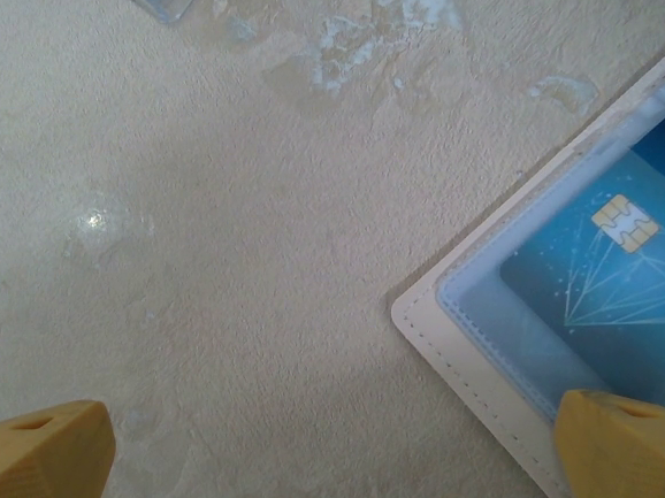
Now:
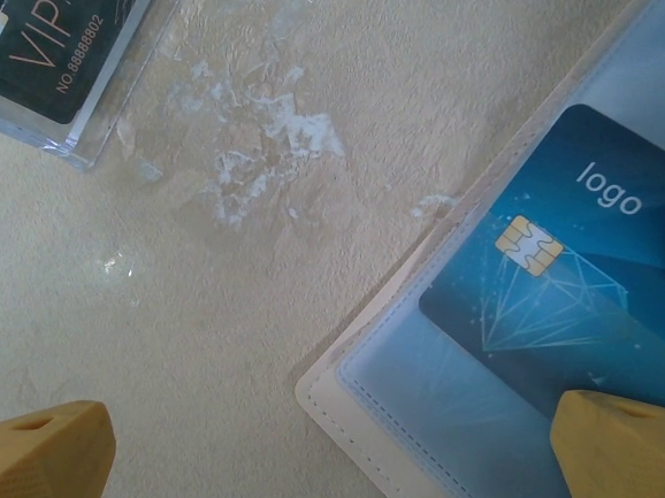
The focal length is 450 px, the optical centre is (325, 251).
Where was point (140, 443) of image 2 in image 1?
[197, 308]
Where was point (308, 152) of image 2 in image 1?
[423, 23]
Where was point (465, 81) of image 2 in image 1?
out of view
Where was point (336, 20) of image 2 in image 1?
out of view
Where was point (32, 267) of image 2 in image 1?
[95, 120]
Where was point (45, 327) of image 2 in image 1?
[102, 183]
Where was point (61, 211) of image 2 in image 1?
[135, 64]
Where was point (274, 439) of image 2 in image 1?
[349, 311]
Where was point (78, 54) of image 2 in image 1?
out of view
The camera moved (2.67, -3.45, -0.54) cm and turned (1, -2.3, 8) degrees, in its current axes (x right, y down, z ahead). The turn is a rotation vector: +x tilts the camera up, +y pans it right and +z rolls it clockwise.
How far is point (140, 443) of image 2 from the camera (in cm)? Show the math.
Match in image 1: (197, 308)
Lens distortion: small
Without the rotation = (197, 308) rotated by (-1, 2.3, -8) degrees = (226, 331)
Shift in y = 331 - 443 = -112 px
Pixels from centre = 331 - 251 = 80 px
Depth = (focal length · move down - pixels from centre · move ahead) / shift = (450 · (-3.45) - 80 · (-0.54)) / (-112) = (-1552.5 - (-43.2)) / (-112) = -1509.3 / (-112) = 13.5 cm
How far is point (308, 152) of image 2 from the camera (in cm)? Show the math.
Match in image 1: (423, 23)
Lens distortion: small
Without the rotation = (423, 23) rotated by (-1, 2.3, -8) degrees = (409, 18)
Shift in y = 18 - 152 = -134 px
Pixels from centre = 18 - 251 = -233 px
Depth = (focal length · move down - pixels from centre · move ahead) / shift = (450 · (-3.45) - (-233) · (-0.54)) / (-134) = (-1552.5 - 125.82) / (-134) = -1678.32 / (-134) = 12.5 cm
